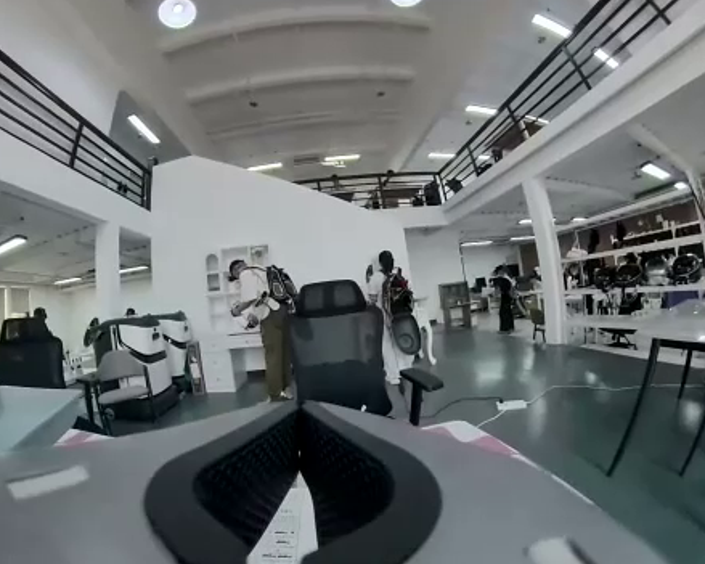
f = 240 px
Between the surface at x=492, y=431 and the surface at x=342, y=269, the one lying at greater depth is the surface at x=342, y=269.
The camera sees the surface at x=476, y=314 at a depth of 665 cm.
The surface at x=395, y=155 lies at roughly 820 cm from the camera.
